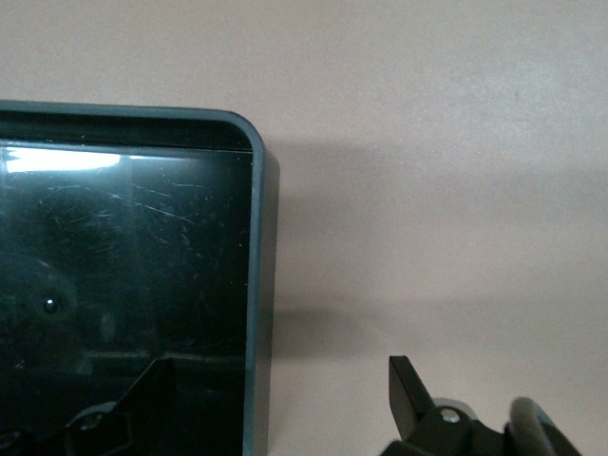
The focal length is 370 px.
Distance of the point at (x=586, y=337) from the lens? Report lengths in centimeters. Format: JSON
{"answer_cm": 23.4}
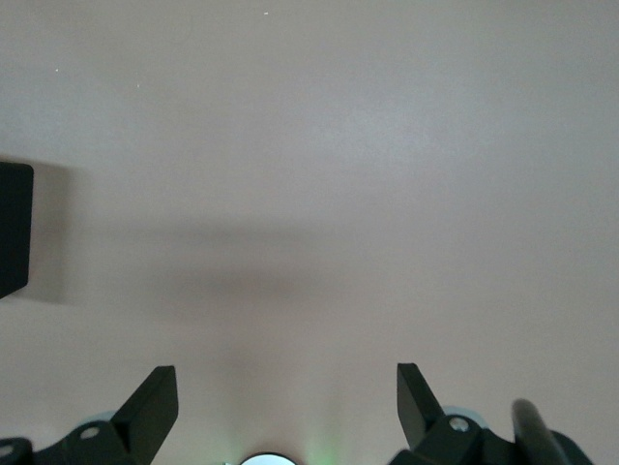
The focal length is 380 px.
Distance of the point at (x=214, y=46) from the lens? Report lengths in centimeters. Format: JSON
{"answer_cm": 61.3}
